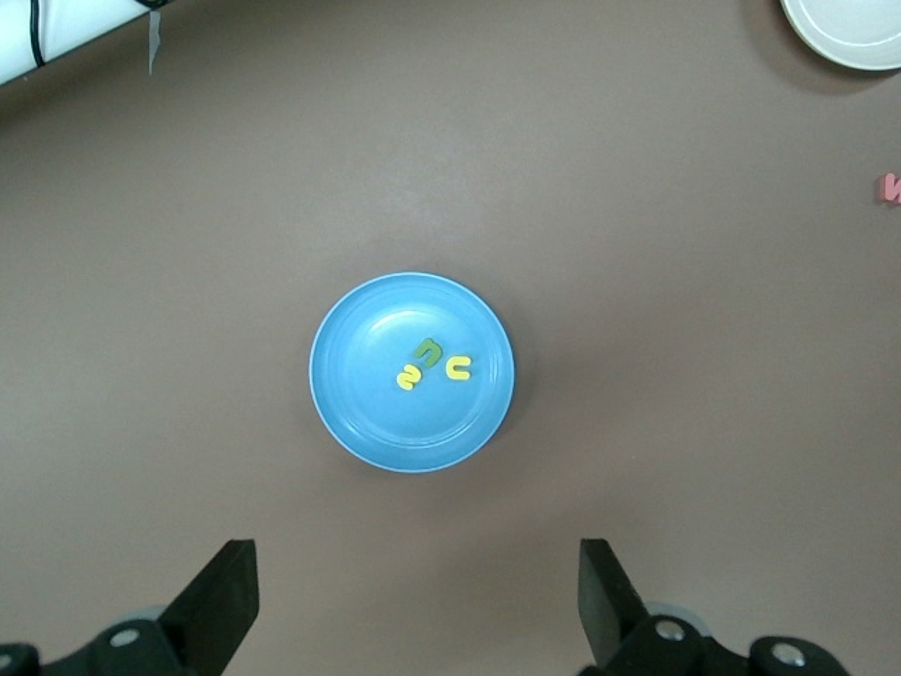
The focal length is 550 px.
Query: Work out how much the end effector should move sideways and vertically to point at the blue plate seen at column 411, row 358.
(1) left: 1.3 inches; up: 0.6 inches
(2) right: 1.3 inches; up: 0.6 inches
Result: (1) left: 1.3 inches; up: 0.6 inches
Query: Need depth of the blue plate seen at column 411, row 358 from the camera.
(1) 13.5 inches
(2) 52.5 inches
(3) 21.2 inches
(4) 33.4 inches
Result: (3) 21.2 inches
